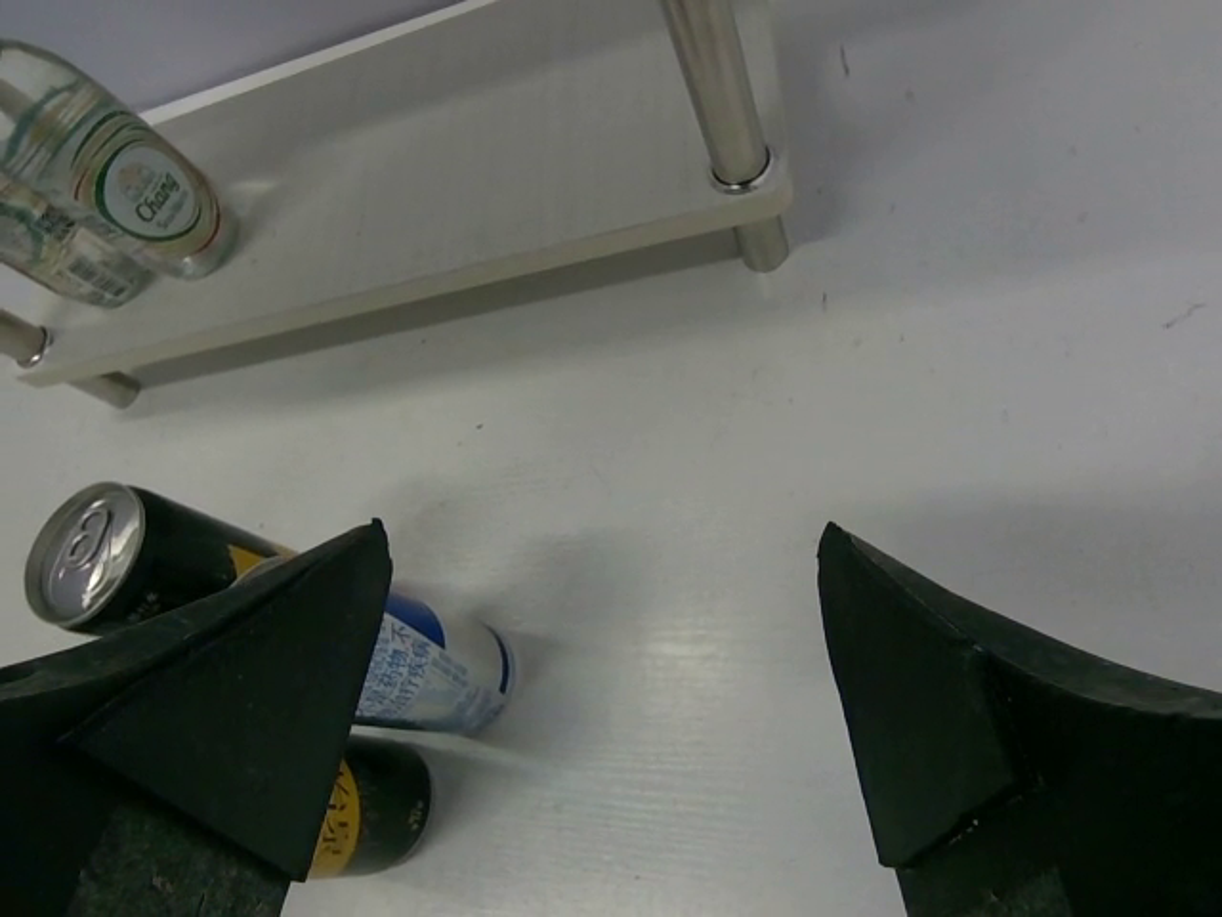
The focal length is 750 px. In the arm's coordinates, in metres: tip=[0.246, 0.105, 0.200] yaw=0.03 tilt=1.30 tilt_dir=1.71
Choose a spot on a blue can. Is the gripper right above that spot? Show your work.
Blue can: pixel (440, 669)
Going straight down, the gripper lands at: (782, 670)
Error right in the picture ≈ -0.122 m
Error up in the picture ≈ -0.003 m
Picture right, in the arm's axes = (cos(yaw), sin(yaw)) = (cos(0.03), sin(0.03)) = (1.000, 0.030)
Picture up, in the arm's axes = (-sin(yaw), cos(yaw)) = (-0.030, 1.000)
Move = error right * picture right + error up * picture up = -0.122 * (1.000, 0.030) + (-0.003) * (-0.030, 1.000) = (-0.122, -0.007) m
Goal = tip + move = (0.246, 0.105) + (-0.122, -0.007) = (0.124, 0.098) m
Distance to move = sqrt((-0.122)^2 + (-0.007)^2) = 0.122 m
Lined up (within 0.02 m)? 0.122 >= 0.02, so no
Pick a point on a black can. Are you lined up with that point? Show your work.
Black can: pixel (115, 554)
Going straight down, the gripper lands at: (782, 670)
Error right in the picture ≈ -0.209 m
Error up in the picture ≈ 0.029 m
Picture right, in the arm's axes = (cos(yaw), sin(yaw)) = (cos(0.03), sin(0.03)) = (1.000, 0.030)
Picture up, in the arm's axes = (-sin(yaw), cos(yaw)) = (-0.030, 1.000)
Move = error right * picture right + error up * picture up = -0.209 * (1.000, 0.030) + 0.029 * (-0.030, 1.000) = (-0.210, 0.023) m
Goal = tip + move = (0.246, 0.105) + (-0.210, 0.023) = (0.036, 0.128) m
Distance to move = sqrt((-0.210)^2 + 0.023^2) = 0.211 m
Lined up (within 0.02 m)? 0.211 >= 0.02, so no
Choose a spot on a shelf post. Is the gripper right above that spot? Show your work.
Shelf post: pixel (716, 96)
Going straight down, the gripper lands at: (782, 670)
Error right in the picture ≈ 0.011 m (as if seen from straight overhead; perspective puts the point's pixel left of the landing spot)
Error up in the picture ≈ 0.204 m
Picture right, in the arm's axes = (cos(yaw), sin(yaw)) = (cos(0.03), sin(0.03)) = (1.000, 0.030)
Picture up, in the arm's axes = (-sin(yaw), cos(yaw)) = (-0.030, 1.000)
Move = error right * picture right + error up * picture up = 0.011 * (1.000, 0.030) + 0.204 * (-0.030, 1.000) = (0.005, 0.204) m
Goal = tip + move = (0.246, 0.105) + (0.005, 0.204) = (0.251, 0.309) m
Distance to move = sqrt(0.005^2 + 0.204^2) = 0.204 m
Lined up (within 0.02 m)? 0.204 >= 0.02, so no
